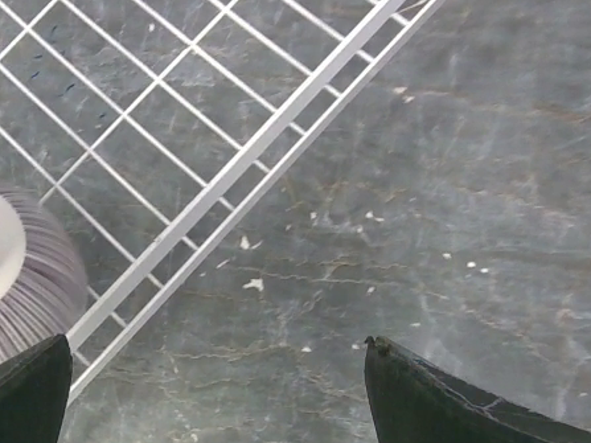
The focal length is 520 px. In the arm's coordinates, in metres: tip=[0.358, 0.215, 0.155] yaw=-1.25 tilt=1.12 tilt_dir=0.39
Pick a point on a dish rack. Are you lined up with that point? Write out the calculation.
Dish rack: pixel (17, 82)
Where the gripper would land, going straight down: (251, 382)
Error right in the image ≈ -0.148 m
Error up in the image ≈ 0.194 m
Image right, in the arm's axes = (cos(yaw), sin(yaw)) = (cos(-1.25), sin(-1.25)) = (0.315, -0.949)
Image up, in the arm's axes = (-sin(yaw), cos(yaw)) = (0.949, 0.315)
Move = error right · image right + error up · image up = -0.148 · (0.315, -0.949) + 0.194 · (0.949, 0.315) = (0.137, 0.202) m
New position = tip + move = (0.358, 0.215) + (0.137, 0.202) = (0.495, 0.417) m
Length of the move = √(0.137² + 0.202²) = 0.244 m
Lined up (within 0.02 m)? 0.244 ≥ 0.02, so no
